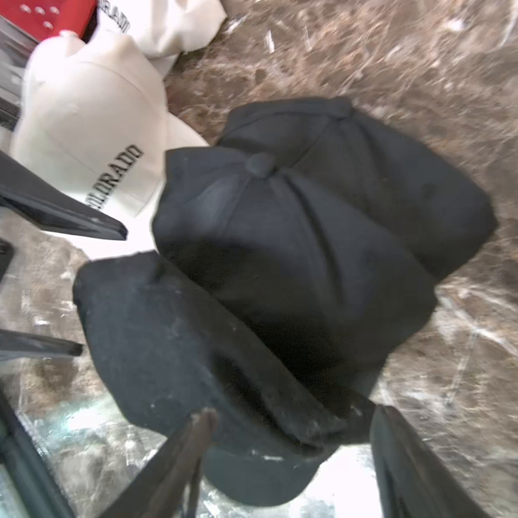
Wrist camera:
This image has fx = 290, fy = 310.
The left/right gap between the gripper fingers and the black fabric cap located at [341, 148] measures 3cm right.
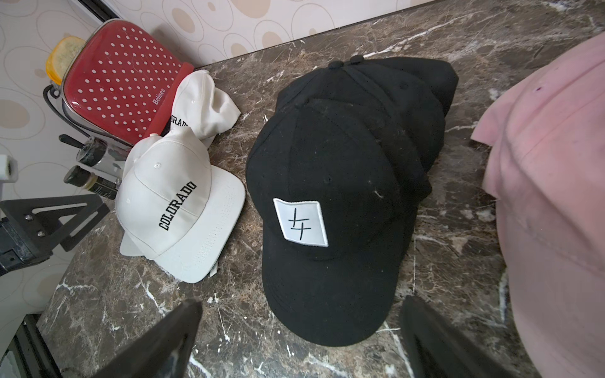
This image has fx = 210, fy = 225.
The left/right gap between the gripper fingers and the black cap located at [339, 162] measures 3cm right.
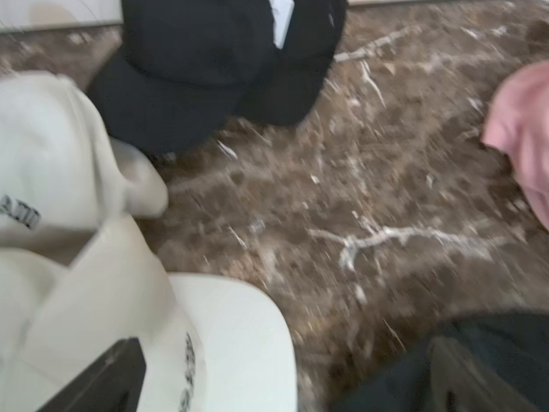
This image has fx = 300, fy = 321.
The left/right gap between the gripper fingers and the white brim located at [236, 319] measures 4cm left.
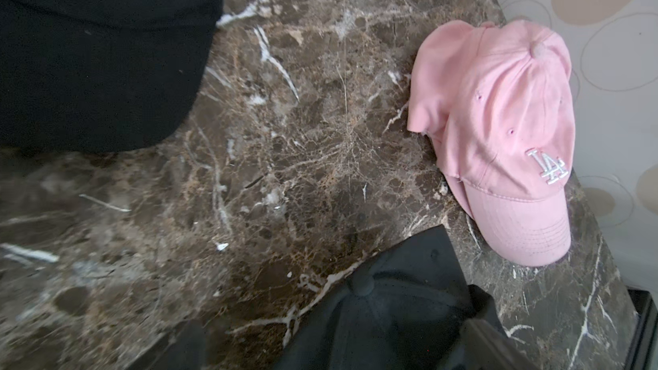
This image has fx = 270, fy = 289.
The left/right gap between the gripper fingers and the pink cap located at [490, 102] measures 15cm right.
